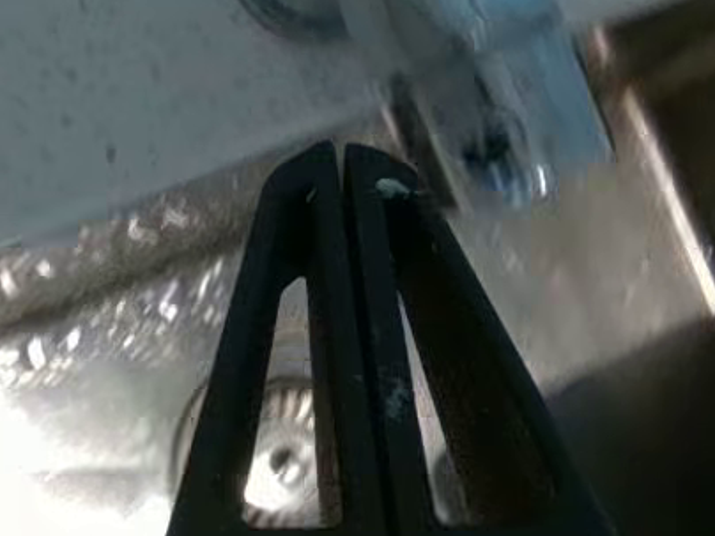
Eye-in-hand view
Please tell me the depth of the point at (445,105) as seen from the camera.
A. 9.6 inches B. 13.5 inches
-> A
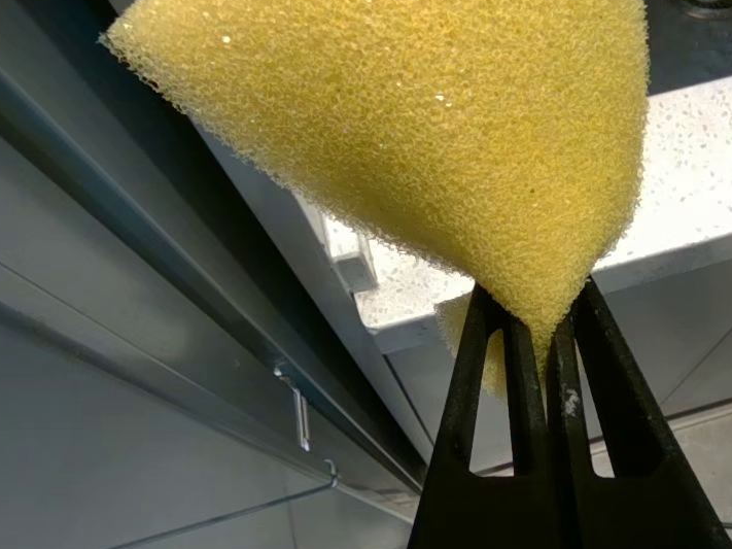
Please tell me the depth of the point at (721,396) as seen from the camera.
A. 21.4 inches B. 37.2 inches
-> B
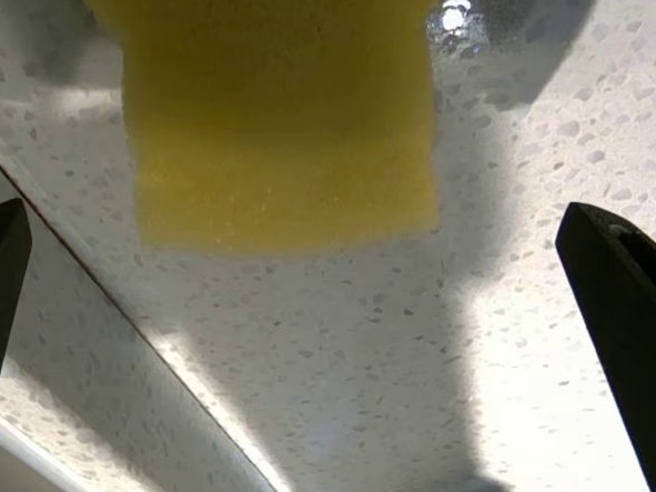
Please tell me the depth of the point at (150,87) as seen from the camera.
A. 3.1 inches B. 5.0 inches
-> B
